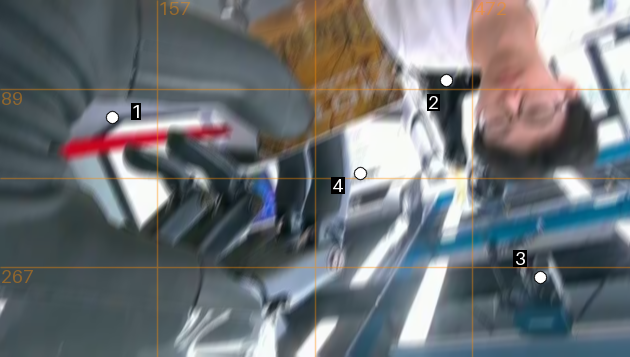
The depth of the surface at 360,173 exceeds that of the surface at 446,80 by 5.38 meters.
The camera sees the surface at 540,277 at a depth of 1.87 meters.
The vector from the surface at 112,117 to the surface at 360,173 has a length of 5.05 meters.
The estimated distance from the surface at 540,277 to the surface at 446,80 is 1.17 meters.
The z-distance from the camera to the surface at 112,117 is 3.08 meters.
